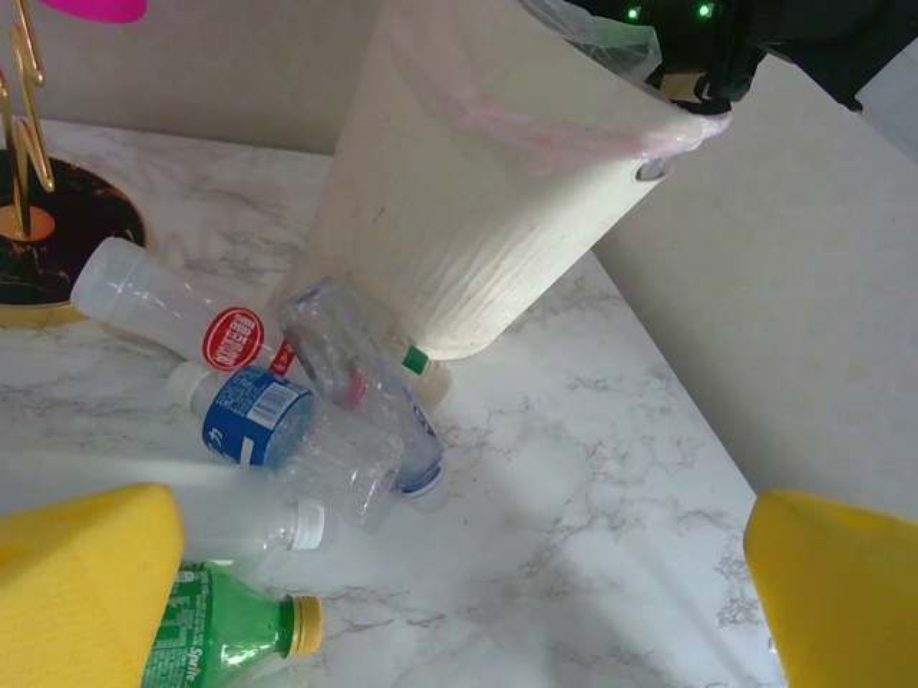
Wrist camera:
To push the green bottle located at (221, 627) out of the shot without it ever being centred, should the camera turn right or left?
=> right
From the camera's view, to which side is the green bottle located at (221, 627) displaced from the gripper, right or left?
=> left
